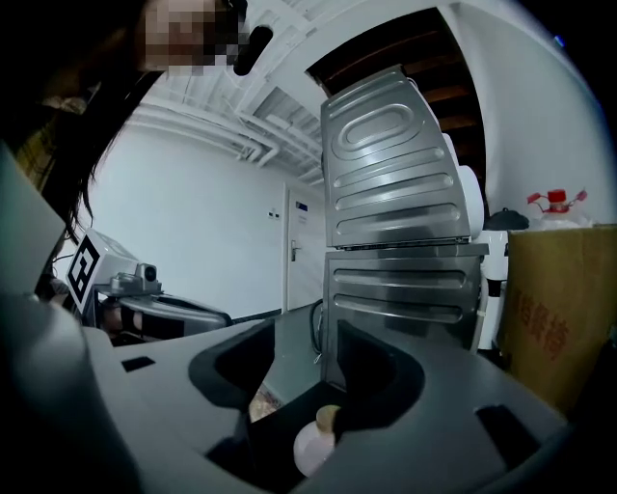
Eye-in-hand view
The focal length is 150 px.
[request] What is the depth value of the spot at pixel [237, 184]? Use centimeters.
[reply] About 170.2 cm.
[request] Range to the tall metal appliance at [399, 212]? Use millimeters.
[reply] About 383 mm.
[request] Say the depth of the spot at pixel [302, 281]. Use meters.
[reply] About 2.381 m.
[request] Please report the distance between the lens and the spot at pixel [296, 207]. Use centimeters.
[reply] About 238.4 cm.
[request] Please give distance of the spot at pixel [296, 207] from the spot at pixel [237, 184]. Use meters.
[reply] About 1.008 m.
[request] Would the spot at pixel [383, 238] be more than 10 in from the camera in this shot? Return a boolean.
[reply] True
